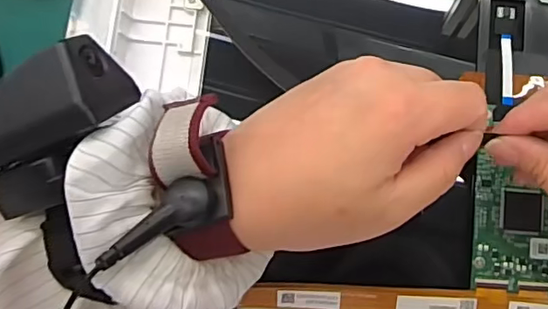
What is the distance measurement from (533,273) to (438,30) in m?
0.138

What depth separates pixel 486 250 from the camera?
259mm

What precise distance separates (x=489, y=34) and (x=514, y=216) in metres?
0.099

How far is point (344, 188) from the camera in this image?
184 millimetres

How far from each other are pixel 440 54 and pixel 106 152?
174 mm

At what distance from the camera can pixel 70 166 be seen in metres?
0.191

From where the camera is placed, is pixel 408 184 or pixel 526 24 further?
pixel 526 24

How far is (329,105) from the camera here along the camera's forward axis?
0.191 metres

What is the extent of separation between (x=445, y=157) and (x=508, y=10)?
126mm

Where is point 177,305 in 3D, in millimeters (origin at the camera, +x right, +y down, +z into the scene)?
(-30, 51, 199)

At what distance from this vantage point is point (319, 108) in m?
0.193

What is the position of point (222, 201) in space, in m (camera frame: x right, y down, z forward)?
(-0.015, 0.016, 0.195)

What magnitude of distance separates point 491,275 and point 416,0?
15.2cm

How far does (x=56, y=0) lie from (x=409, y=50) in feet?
0.661

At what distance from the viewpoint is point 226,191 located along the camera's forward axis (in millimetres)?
198

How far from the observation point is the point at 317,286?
27.1 cm

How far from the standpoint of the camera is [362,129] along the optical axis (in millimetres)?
183

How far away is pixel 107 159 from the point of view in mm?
191

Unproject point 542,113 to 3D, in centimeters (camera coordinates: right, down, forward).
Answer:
(10.3, -1.5, 18.9)
